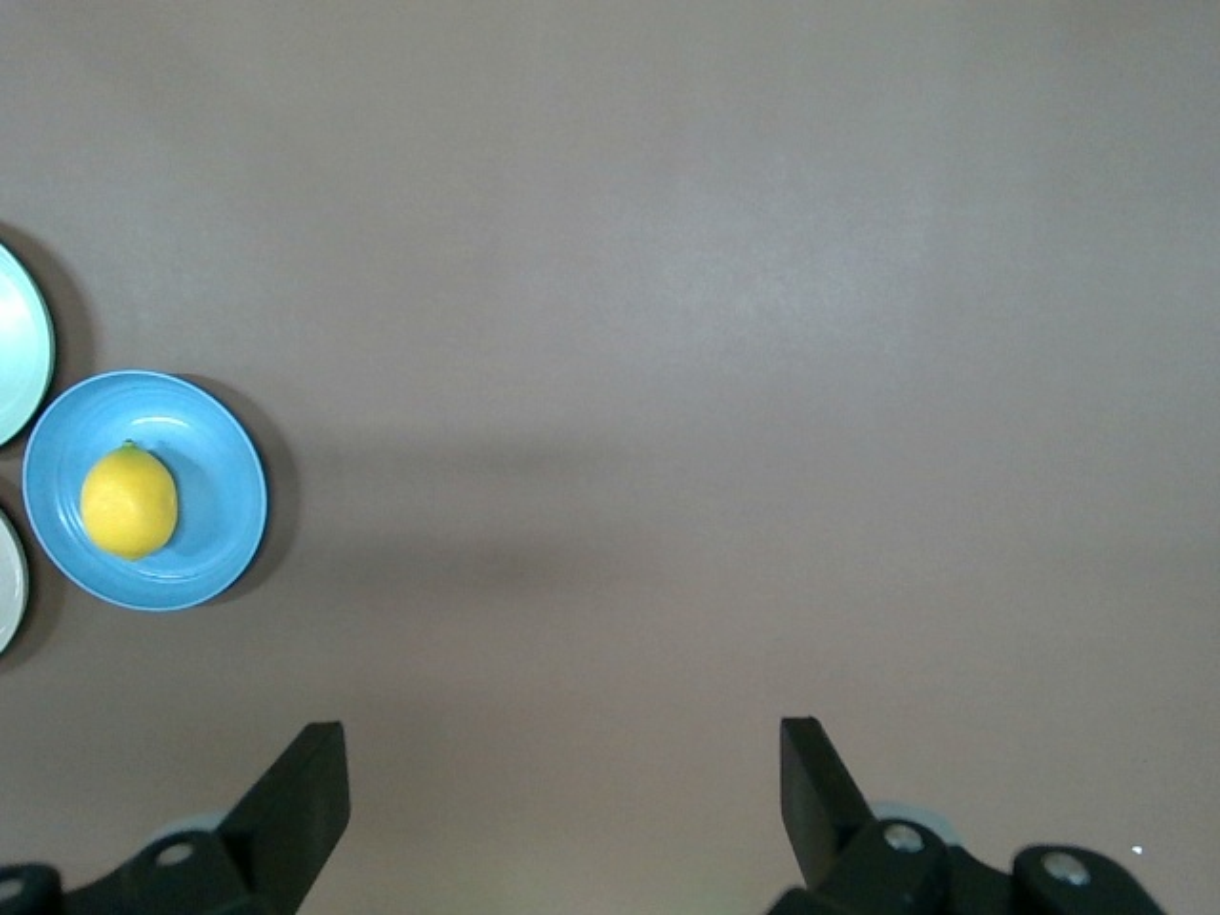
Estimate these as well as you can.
How wide is the blue plate at 172,418 from the gripper's point of view?
0.199 m.
I'm curious how wide the lemon is.
0.076 m.
How far is the lemon at 128,494 located from the blue plate at 172,418?
0.074 m.
